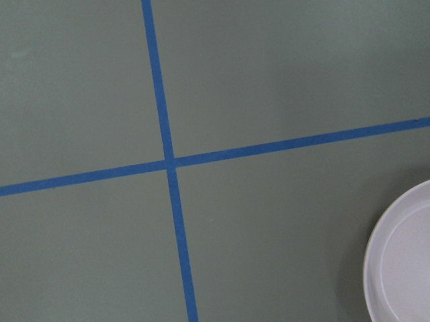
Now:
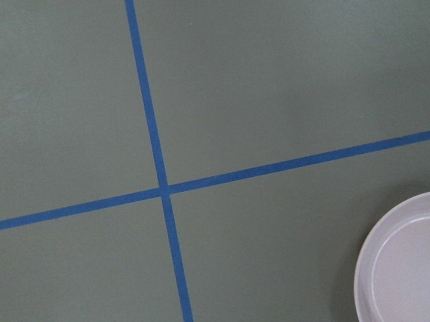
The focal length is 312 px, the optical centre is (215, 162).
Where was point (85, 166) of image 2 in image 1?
[87, 133]
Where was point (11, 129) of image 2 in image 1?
[7, 90]
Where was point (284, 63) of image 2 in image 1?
[302, 37]
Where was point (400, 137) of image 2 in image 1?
[416, 121]
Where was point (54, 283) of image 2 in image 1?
[49, 255]
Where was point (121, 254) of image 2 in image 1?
[122, 228]
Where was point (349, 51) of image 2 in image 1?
[369, 29]
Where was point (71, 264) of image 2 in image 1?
[68, 236]
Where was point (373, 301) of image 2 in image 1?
[379, 285]
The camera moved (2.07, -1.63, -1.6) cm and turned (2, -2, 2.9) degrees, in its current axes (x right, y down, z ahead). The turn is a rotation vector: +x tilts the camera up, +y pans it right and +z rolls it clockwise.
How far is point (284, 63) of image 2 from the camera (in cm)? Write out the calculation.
Same point in image 1: (302, 37)
Lens distortion: small
Corrected for the turn = (302, 37) rotated by (-2, 2, -2.9) degrees = (306, 44)
Parallax in x = 306 - 284 = 22 px
Pixels from centre = 306 - 215 = 91 px
Depth = (focal length * move right - pixels from centre * move ahead) / parallax = (312 * 2.07 - 91 * (-1.6)) / 22 = (645.84 - (-145.6)) / 22 = 791.44 / 22 = 36.0 cm
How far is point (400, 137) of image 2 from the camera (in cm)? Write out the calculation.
Same point in image 1: (416, 121)
Lens distortion: small
Corrected for the turn = (416, 121) rotated by (-2, 2, -2.9) degrees = (429, 121)
Parallax in x = 429 - 400 = 29 px
Pixels from centre = 429 - 215 = 214 px
Depth = (focal length * move right - pixels from centre * move ahead) / parallax = (312 * 2.07 - 214 * (-1.6)) / 29 = (645.84 - (-342.4)) / 29 = 988.24 / 29 = 34.1 cm
